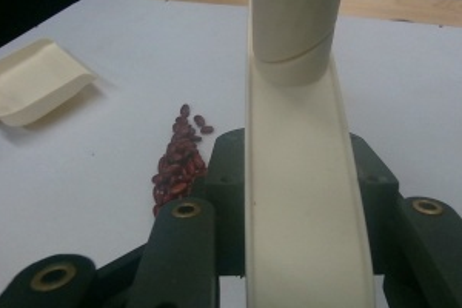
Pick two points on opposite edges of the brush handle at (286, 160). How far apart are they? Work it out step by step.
Real span ≈ 2.6 cm
Edges: (246, 161), (353, 159)
Span in the image = √((353 − 246)² + (161 − 159)²) = 107 px
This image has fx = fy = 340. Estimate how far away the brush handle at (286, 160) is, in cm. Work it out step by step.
Depth = focal length × real span ÷ span in the image = 340 × 2.6 ÷ 107 = 8.3 cm
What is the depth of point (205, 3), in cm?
49.0
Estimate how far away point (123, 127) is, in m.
0.332
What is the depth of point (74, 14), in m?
0.564
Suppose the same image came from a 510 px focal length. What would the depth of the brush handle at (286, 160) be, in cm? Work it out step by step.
Depth = focal length × real span ÷ span in the image = 510 × 2.6 ÷ 107 = 12.4 cm
